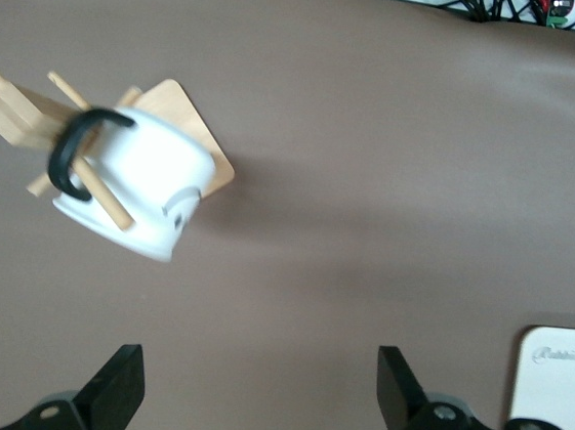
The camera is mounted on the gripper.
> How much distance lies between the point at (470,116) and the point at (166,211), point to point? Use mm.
approximately 490 millimeters
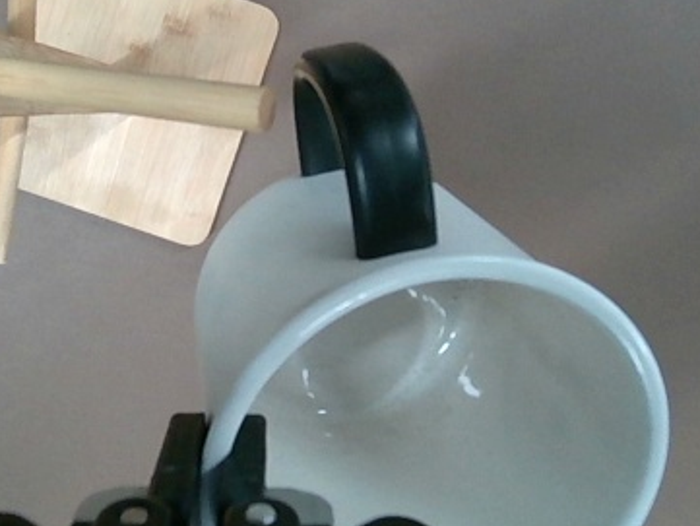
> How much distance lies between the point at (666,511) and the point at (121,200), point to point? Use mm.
approximately 438 millimeters
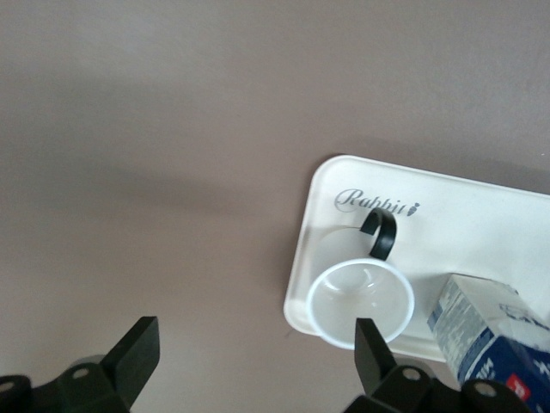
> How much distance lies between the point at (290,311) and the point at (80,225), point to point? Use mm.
approximately 272 millimeters
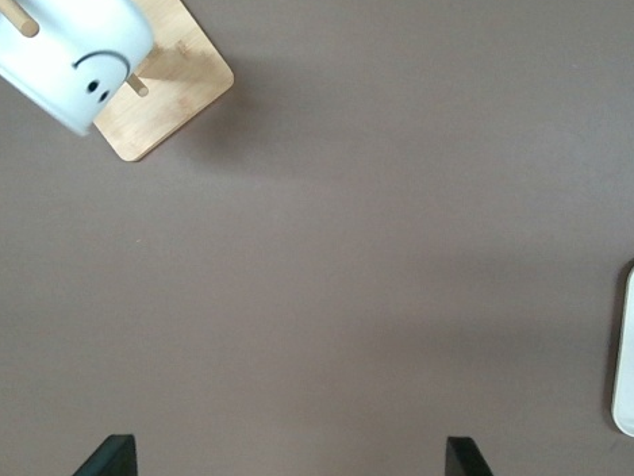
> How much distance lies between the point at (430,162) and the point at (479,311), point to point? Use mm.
approximately 184 millimeters
